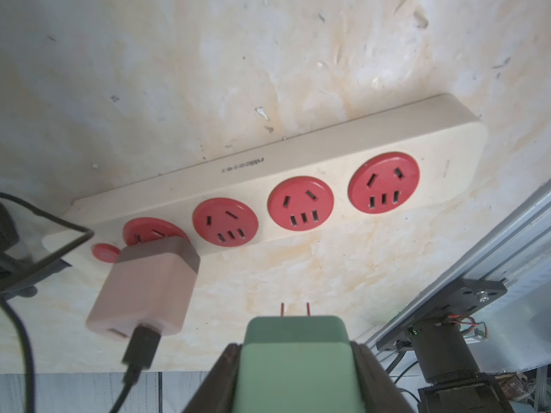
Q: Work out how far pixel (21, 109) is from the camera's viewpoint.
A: Roughly 12.4 centimeters
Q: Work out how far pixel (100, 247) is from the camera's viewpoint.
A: Roughly 15.3 centimeters
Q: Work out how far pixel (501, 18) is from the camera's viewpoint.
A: Roughly 9.9 centimeters
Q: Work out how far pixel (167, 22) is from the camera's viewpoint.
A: Roughly 10.2 centimeters
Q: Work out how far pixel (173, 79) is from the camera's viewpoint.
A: Roughly 11.5 centimeters
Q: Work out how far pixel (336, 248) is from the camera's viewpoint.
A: Roughly 20.1 centimeters
